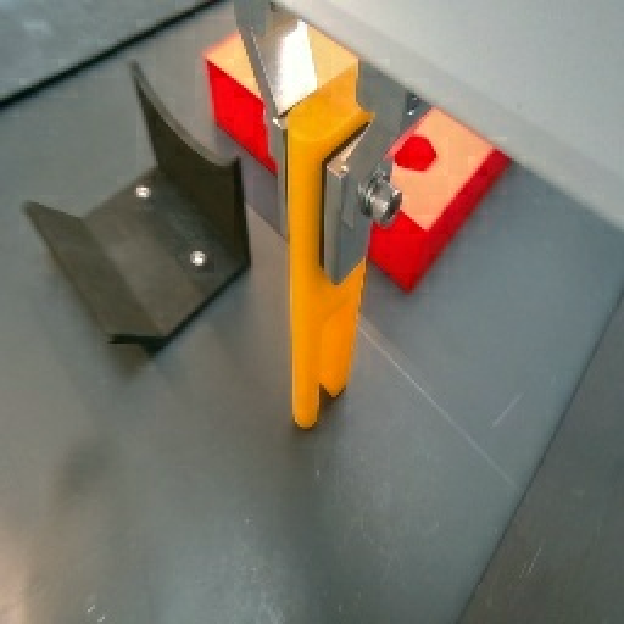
Is point x=230, y=71 less than 20 in from the camera? Answer in JSON. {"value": true}
closer one? point x=517, y=337 / point x=310, y=578
Answer in JSON. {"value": "point x=310, y=578"}
Which of point x=349, y=583 and point x=569, y=369 is the camera farther from? Answer in JSON. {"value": "point x=569, y=369"}
Find the depth of point x=103, y=218. Measure in inches. Answer in JSON. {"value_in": 11.8}
